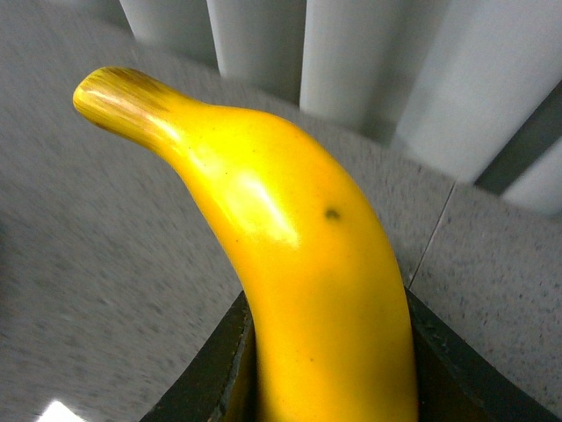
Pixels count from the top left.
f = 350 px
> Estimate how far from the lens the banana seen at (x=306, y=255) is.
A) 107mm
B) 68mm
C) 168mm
B
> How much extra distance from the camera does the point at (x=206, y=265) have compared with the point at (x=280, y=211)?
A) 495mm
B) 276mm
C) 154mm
C
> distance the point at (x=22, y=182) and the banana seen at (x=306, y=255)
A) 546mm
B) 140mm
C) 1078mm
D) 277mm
D
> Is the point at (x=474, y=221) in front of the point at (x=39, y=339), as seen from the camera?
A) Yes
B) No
B
